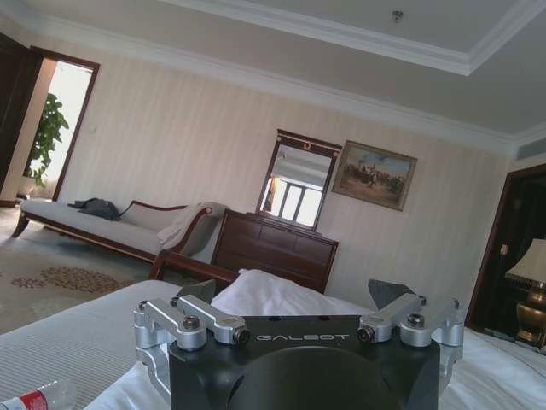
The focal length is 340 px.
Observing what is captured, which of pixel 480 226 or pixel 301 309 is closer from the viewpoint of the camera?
pixel 301 309

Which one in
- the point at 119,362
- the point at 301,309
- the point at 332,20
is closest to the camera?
the point at 119,362

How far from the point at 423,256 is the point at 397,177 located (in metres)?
0.906

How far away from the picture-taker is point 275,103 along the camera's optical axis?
12.579ft

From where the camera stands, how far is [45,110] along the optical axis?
174.51 inches

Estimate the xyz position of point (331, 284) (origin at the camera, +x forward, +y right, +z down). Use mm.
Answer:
(3682, 622, 814)

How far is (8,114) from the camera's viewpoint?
3.943 meters

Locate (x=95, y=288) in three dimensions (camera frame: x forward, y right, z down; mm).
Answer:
(2553, -1370, 601)

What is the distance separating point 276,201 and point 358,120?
1.289m

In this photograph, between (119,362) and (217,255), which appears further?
(217,255)

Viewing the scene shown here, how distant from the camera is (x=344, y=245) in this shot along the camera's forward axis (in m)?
3.696

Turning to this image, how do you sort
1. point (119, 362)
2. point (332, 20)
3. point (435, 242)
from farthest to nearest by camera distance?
point (435, 242), point (332, 20), point (119, 362)

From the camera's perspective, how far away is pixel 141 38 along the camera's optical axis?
12.670 feet

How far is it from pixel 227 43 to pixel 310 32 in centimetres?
97.2

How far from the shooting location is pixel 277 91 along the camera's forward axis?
3.838m

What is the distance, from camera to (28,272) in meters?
2.470

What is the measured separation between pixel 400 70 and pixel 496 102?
3.089ft

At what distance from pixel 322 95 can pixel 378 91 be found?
62.3cm

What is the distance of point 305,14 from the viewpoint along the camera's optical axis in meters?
2.757

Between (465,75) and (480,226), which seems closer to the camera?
(465,75)

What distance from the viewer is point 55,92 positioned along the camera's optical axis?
4350mm

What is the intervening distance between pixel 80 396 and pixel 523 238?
3876 mm

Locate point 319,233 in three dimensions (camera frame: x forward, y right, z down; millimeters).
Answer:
(3669, 489, 262)
